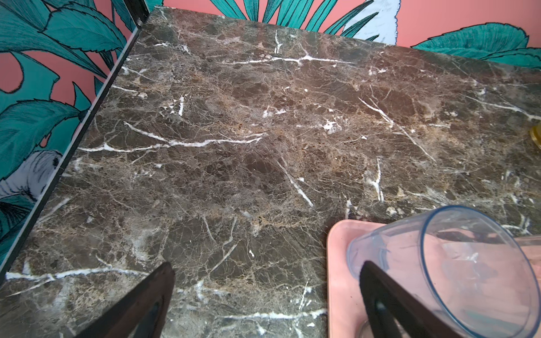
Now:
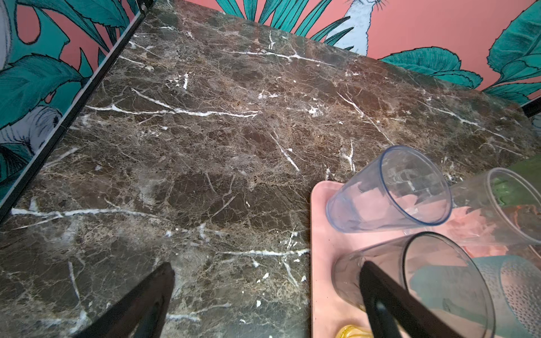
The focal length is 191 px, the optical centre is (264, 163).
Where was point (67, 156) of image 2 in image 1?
[59, 208]
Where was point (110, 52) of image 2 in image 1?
[107, 78]
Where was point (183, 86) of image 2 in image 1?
[178, 113]
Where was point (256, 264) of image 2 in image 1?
[262, 331]
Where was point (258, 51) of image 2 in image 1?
[262, 57]
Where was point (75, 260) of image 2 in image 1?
[66, 330]
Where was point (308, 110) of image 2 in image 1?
[323, 125]
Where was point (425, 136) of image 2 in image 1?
[477, 144]
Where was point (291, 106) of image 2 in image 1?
[302, 122]
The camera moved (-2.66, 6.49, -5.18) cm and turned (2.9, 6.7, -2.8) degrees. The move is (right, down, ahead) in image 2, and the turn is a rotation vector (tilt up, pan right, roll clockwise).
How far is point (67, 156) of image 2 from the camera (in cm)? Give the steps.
In image 1: (59, 208)
Lens distortion: small
Without the rotation = (59, 208) rotated by (-2.9, -6.7, 2.8) degrees = (-2, 214)
Parallax in x = -2 - 67 = -69 px
Pixels from centre = -2 - 264 = -266 px
Depth = (focal length * move right - pixels from centre * move ahead) / parallax = (191 * (-2.66) - (-266) * (-5.18)) / (-69) = (-508.06 - 1377.88) / (-69) = -1885.94 / (-69) = 27.3 cm
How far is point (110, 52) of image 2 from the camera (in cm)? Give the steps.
In image 1: (107, 78)
Lens distortion: small, but non-square pixels can throw off triangulation
Depth by eye ~ 42.5 cm
